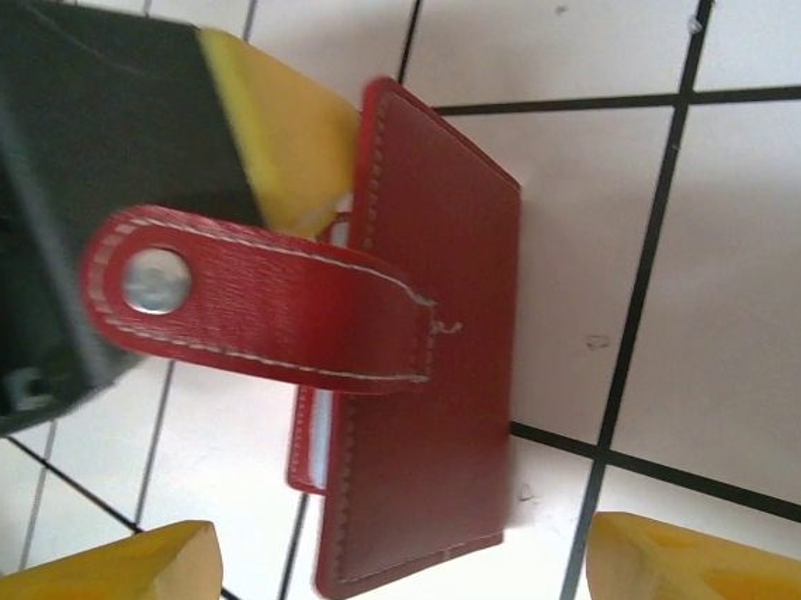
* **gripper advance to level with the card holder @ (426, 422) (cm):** 4
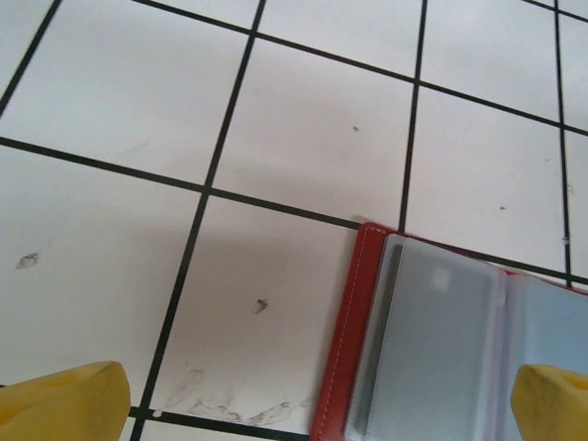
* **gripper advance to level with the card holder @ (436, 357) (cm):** 7
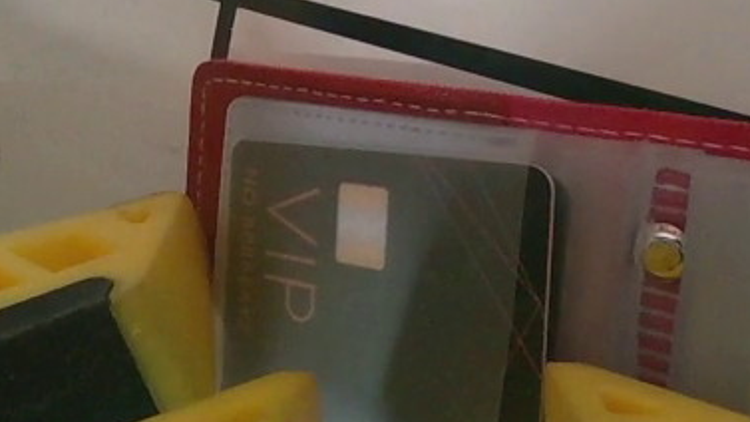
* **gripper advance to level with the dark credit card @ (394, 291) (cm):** 2
